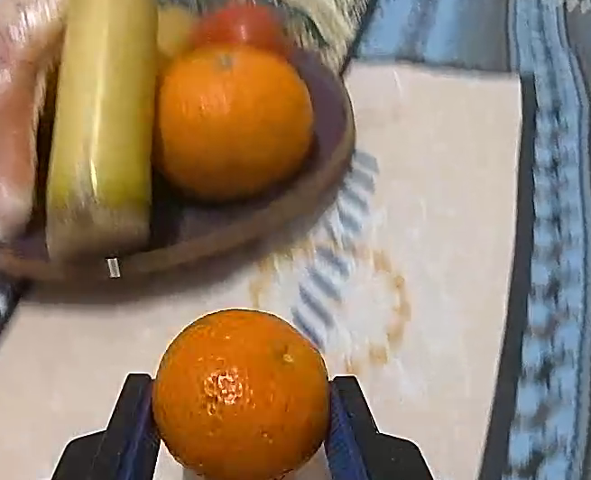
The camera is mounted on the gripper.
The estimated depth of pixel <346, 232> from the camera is 20.4 centimeters.
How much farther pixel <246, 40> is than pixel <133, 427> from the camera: 13.2 centimeters.
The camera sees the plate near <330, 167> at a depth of 20.6 centimeters.
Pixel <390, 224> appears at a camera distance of 20.5 centimeters.
